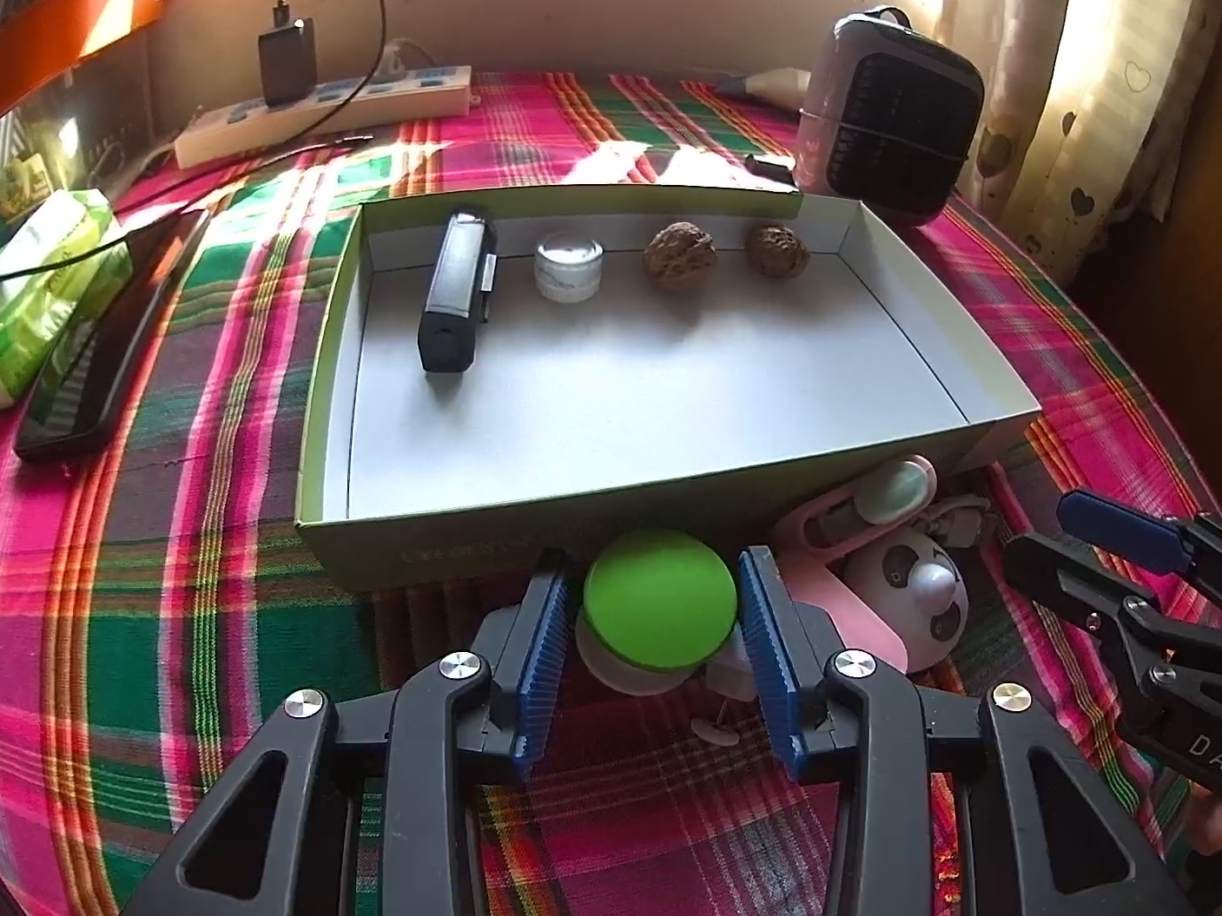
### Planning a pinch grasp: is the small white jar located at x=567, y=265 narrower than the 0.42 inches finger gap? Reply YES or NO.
NO

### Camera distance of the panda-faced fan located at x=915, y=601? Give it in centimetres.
Approx. 12.7 centimetres

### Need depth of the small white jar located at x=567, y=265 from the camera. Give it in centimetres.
Approx. 19.3 centimetres

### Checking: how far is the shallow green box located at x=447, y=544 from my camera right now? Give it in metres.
Approx. 0.114 metres

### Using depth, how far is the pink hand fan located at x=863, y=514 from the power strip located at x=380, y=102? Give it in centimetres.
Approx. 39.7 centimetres

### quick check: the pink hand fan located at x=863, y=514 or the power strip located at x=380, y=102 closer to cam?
The pink hand fan

